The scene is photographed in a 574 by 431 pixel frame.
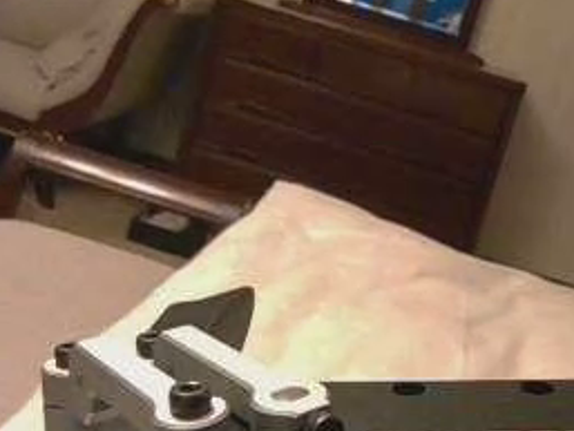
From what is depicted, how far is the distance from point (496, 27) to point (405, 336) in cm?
243.8

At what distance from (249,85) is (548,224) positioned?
1356 millimetres

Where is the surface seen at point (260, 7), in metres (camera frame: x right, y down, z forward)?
(-0.092, -0.720, 3.046)

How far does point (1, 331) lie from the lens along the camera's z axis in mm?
1347

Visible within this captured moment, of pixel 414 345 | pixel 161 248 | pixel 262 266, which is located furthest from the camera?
pixel 161 248

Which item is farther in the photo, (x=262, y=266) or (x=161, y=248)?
(x=161, y=248)

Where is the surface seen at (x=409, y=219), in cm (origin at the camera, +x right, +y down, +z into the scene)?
(44.2, 1.6, 315.3)

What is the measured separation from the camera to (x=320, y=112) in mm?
3107

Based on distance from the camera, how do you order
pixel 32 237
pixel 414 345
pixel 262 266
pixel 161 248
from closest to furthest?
pixel 414 345, pixel 262 266, pixel 32 237, pixel 161 248

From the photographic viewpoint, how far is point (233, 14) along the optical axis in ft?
10.057

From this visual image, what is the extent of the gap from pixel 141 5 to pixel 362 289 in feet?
5.967

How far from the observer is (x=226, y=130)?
3.183 meters

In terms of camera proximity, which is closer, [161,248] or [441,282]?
[441,282]

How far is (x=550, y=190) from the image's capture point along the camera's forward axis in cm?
349.6

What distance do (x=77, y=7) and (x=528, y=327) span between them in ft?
8.755

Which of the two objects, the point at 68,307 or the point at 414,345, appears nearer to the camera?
the point at 414,345

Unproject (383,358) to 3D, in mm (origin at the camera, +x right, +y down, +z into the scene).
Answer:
(123, 178, 1129)

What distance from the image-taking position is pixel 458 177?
10.103ft

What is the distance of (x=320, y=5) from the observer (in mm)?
3446

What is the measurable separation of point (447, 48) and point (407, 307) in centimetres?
225.2

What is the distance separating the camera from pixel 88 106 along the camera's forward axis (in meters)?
3.004

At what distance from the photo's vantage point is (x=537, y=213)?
3.527 m

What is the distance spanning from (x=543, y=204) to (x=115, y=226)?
1.667 meters
